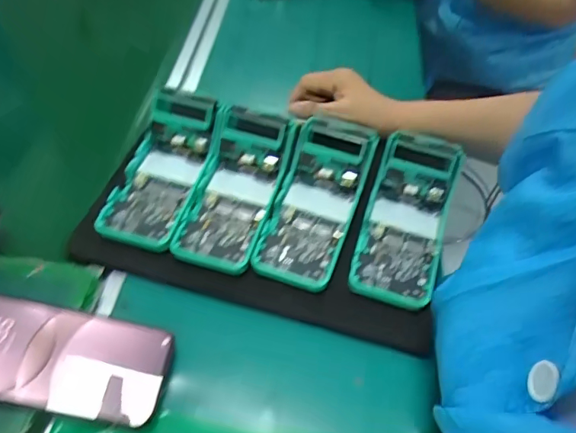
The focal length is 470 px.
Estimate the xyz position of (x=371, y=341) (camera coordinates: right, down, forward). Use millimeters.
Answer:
(74, 110, 418)

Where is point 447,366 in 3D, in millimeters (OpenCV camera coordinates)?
(106, 100, 315)

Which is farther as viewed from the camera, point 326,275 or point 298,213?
point 298,213

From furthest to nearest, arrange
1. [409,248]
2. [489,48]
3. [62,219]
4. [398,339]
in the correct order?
[62,219] → [489,48] → [409,248] → [398,339]

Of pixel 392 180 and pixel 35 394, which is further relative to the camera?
pixel 392 180

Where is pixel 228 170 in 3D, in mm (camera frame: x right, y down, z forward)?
(-63, -49, 502)

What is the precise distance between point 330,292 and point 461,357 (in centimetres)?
15.1

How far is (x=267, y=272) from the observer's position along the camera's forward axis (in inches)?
16.95

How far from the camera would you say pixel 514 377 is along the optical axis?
0.26 m

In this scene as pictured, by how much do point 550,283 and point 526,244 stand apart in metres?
0.04

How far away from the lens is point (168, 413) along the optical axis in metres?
0.37

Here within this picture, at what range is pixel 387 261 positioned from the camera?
0.44 meters

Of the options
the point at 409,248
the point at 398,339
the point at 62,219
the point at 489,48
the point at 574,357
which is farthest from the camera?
the point at 62,219

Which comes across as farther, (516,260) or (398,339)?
(398,339)

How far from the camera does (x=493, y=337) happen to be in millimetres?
284

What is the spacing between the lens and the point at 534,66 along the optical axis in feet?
3.01

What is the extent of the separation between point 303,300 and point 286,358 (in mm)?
53

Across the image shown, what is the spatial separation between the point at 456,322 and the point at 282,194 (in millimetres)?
222

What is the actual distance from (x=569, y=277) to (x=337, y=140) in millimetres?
277

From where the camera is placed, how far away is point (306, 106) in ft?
1.76

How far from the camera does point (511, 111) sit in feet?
1.92

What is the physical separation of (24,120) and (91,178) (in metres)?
0.42

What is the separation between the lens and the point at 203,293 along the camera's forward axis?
1.430ft
